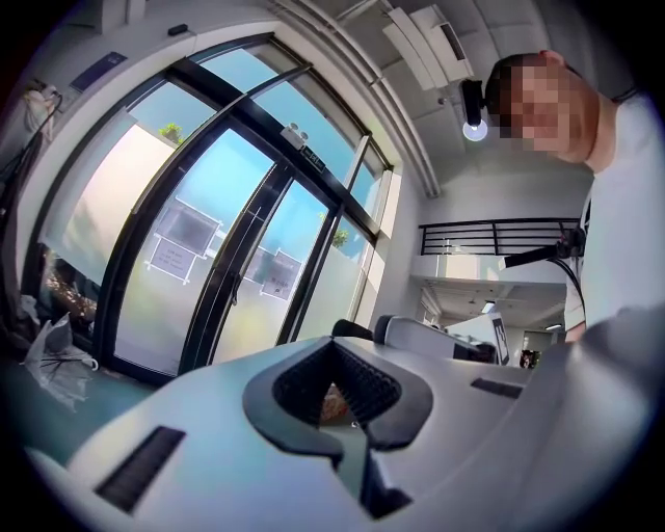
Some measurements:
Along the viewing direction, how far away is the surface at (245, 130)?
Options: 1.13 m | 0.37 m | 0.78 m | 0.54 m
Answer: 1.13 m
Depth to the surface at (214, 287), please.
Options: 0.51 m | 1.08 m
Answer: 1.08 m
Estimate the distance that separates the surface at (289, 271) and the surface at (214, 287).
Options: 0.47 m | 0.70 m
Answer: 0.70 m
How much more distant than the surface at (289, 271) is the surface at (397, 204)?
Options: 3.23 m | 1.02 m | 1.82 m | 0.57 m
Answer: 1.02 m
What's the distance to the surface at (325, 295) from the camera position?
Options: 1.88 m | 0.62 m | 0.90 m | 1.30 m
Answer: 1.88 m
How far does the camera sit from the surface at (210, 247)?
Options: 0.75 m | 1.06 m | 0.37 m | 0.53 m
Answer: 1.06 m
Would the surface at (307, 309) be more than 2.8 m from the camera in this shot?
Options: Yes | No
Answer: No
